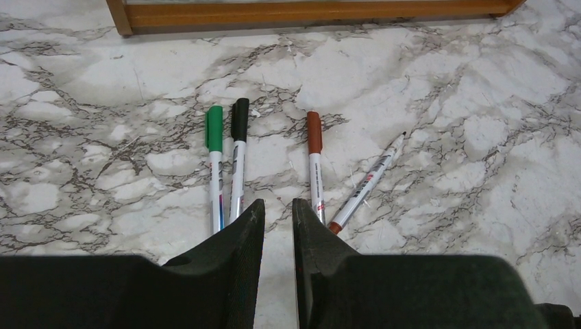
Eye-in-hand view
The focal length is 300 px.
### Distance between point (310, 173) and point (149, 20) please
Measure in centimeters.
19.0 cm.

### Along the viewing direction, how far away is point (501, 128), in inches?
13.7 in.

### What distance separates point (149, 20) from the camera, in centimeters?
25.1 cm.

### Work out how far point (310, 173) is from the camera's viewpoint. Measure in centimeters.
25.7 cm.

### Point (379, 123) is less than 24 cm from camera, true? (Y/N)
N.

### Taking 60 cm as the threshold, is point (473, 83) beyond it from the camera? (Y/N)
N.

